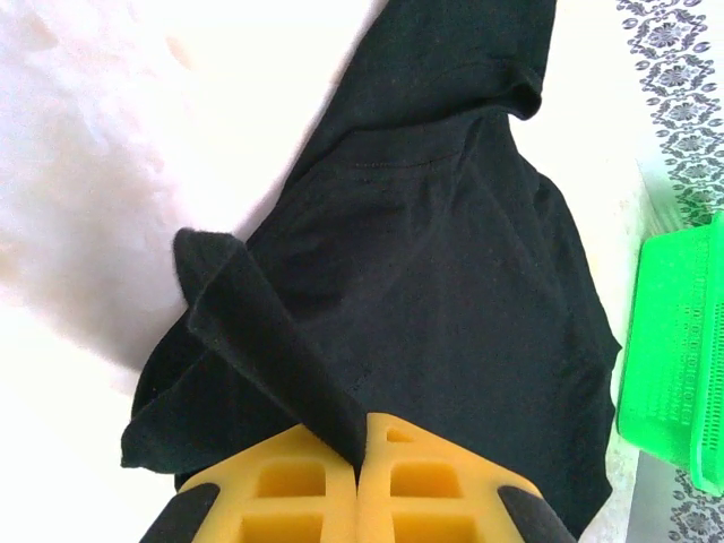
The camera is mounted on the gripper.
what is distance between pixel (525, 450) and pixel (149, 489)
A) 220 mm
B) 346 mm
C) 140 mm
B) 346 mm
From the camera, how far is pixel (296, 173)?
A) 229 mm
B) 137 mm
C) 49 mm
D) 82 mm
A) 229 mm
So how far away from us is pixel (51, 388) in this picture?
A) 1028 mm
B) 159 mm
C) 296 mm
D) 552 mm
B) 159 mm
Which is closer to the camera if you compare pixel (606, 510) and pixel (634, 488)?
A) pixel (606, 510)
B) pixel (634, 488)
A) pixel (606, 510)
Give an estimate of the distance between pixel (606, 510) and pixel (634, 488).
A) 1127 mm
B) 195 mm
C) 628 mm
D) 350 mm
B) 195 mm
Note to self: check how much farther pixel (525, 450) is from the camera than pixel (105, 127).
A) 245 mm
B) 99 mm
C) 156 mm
A) 245 mm
